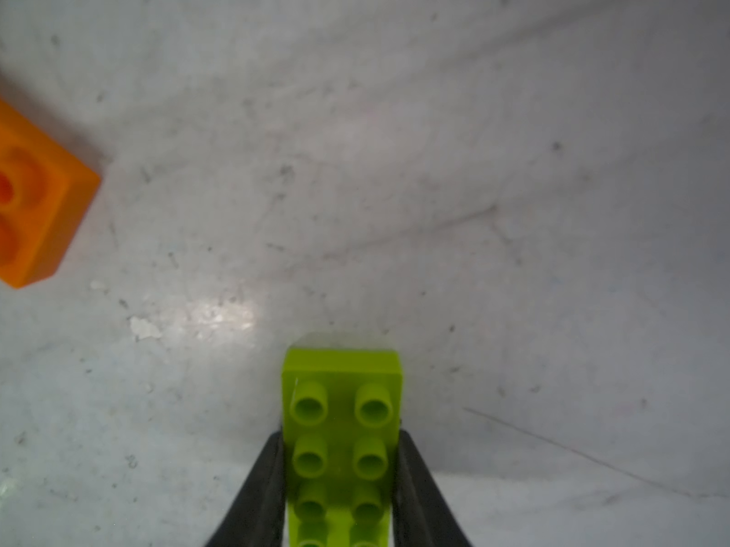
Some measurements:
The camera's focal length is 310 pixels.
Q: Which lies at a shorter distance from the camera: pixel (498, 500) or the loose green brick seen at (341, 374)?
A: loose green brick seen at (341, 374)
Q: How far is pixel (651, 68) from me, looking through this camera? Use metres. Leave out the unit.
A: 0.070
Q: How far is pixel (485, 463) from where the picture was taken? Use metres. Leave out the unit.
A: 0.099
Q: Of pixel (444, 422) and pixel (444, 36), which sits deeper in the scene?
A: pixel (444, 422)
